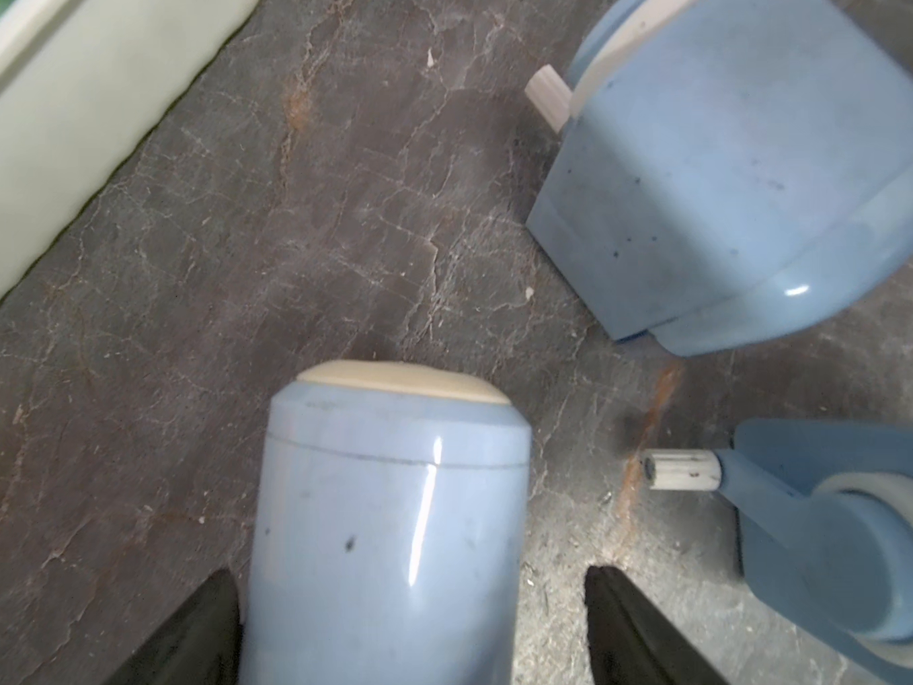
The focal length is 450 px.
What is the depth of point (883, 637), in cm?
9.0
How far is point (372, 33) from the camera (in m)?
0.178
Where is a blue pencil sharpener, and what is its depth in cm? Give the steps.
Position in the image: (762, 167)
Endpoints: (598, 23), (850, 303)
Span in the image = sqrt((850 - 598)^2 + (303 - 23)^2) = 377 px
Real span ≈ 7.7 cm
Distance = focal length * real span / span in the image = 450 * 7.7 / 377 = 9.2 cm
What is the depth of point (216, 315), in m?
0.168
